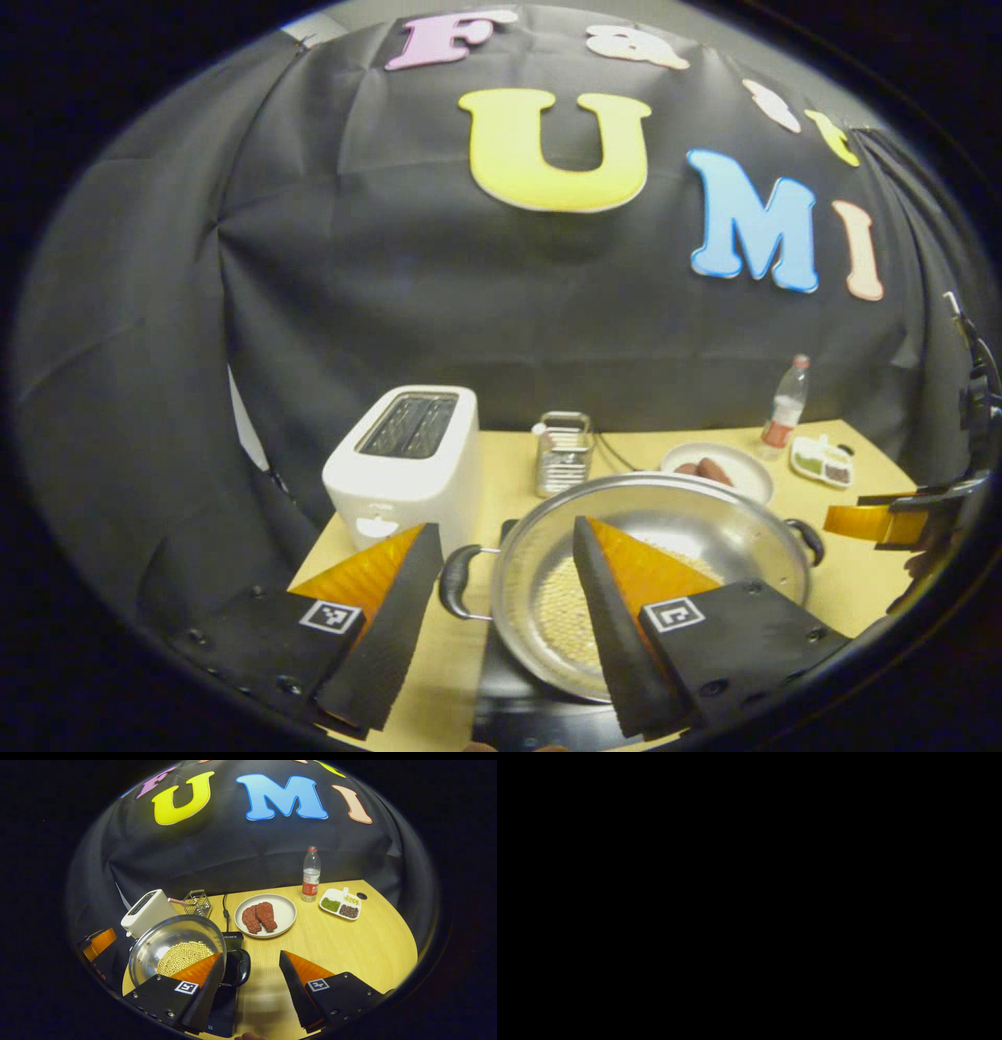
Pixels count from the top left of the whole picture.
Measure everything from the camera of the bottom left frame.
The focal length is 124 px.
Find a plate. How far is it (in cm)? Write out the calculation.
Location: (285, 905)
Opposite edges: (234, 915), (296, 915)
Span in the image = 296 - 234 = 62 px
Physical span ≈ 21.1 cm
Distance = focal length * physical span / span in the image = 124 * 21.1 / 62 = 42.2 cm
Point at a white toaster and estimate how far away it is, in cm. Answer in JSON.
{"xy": [147, 912], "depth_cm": 27.7}
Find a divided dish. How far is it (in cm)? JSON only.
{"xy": [340, 904], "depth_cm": 37.6}
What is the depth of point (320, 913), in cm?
39.0
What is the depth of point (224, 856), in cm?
49.0
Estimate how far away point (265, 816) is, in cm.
36.8
